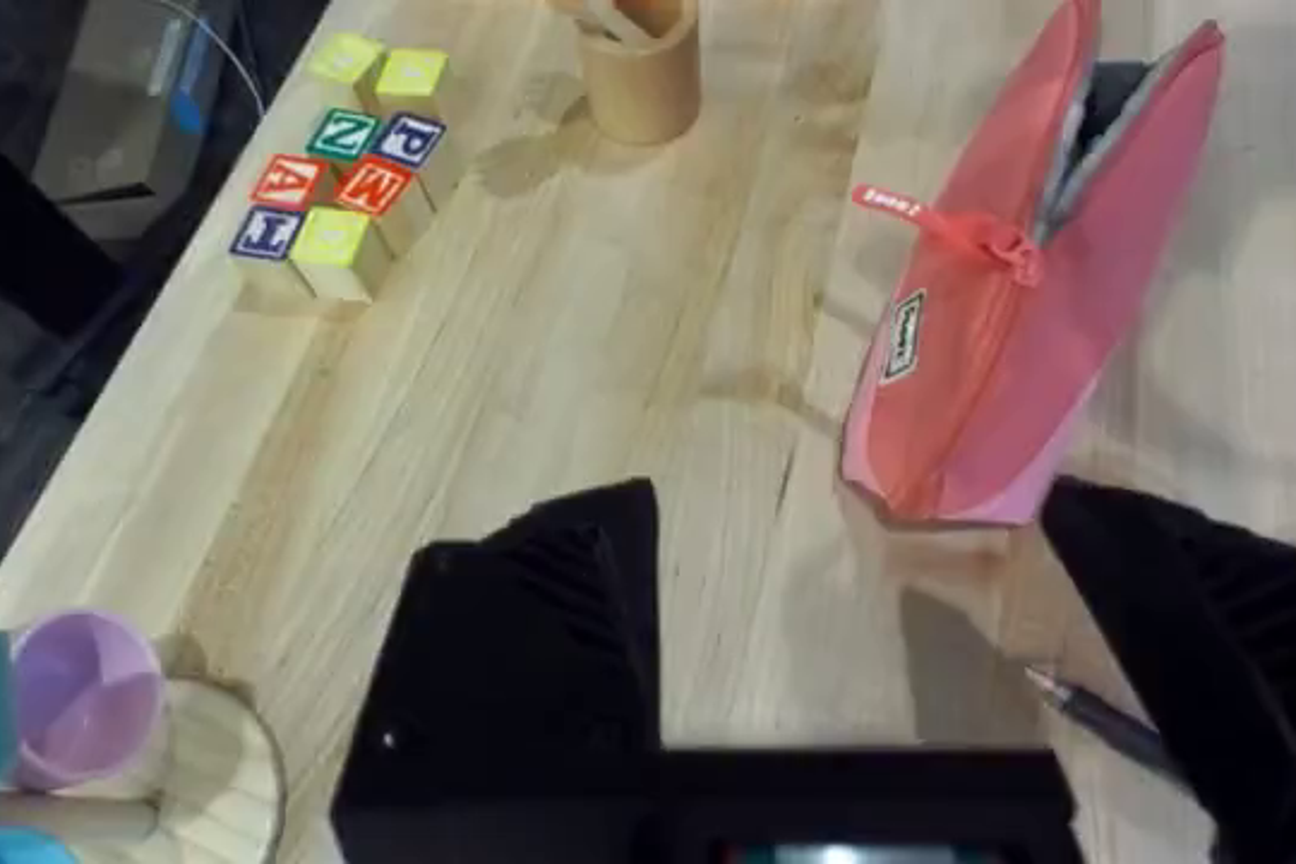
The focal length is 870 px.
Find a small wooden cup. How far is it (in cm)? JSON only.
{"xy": [642, 80], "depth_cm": 41.0}
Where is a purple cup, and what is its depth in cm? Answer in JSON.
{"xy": [87, 661], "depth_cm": 29.9}
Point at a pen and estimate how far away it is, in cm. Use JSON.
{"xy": [1074, 699], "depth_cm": 31.4}
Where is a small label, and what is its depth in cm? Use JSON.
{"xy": [903, 344], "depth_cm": 32.6}
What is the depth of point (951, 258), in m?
0.302
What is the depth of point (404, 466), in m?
0.379
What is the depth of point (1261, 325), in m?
0.380
